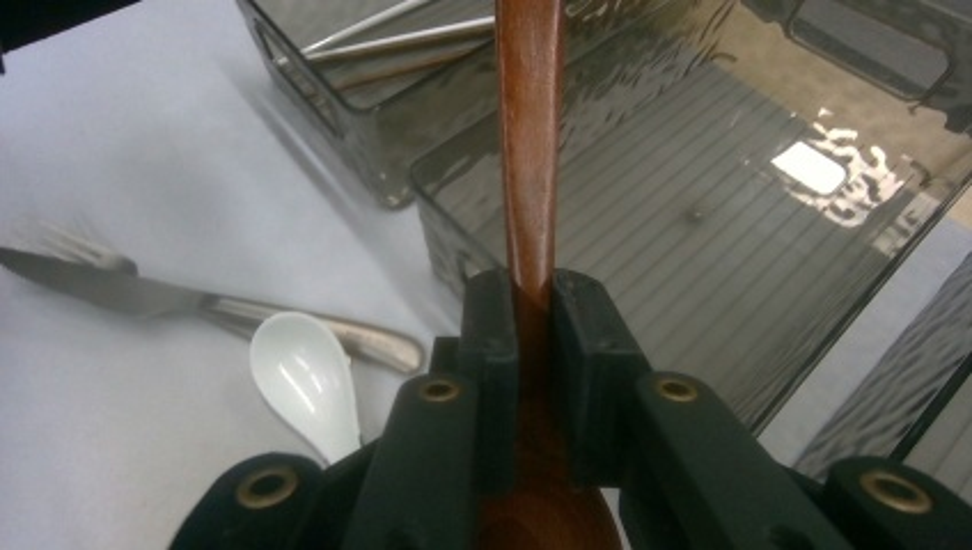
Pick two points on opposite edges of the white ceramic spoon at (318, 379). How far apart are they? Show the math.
Real size ~ 4.0 cm
Edges: (275, 409), (347, 360)
Size in pixels = sqrt((347 - 275)**2 + (409 - 360)**2) = 87 px
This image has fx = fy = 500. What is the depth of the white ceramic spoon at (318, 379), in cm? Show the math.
Depth = focal length * real size / size in pixels = 500 * 4.0 / 87 = 23.0 cm
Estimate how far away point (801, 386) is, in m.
0.231
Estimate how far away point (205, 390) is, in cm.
23.7
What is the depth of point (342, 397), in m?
0.219
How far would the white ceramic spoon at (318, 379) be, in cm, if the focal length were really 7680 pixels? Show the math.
Depth = focal length * real size / size in pixels = 7680 * 4.0 / 87 = 353.1 cm
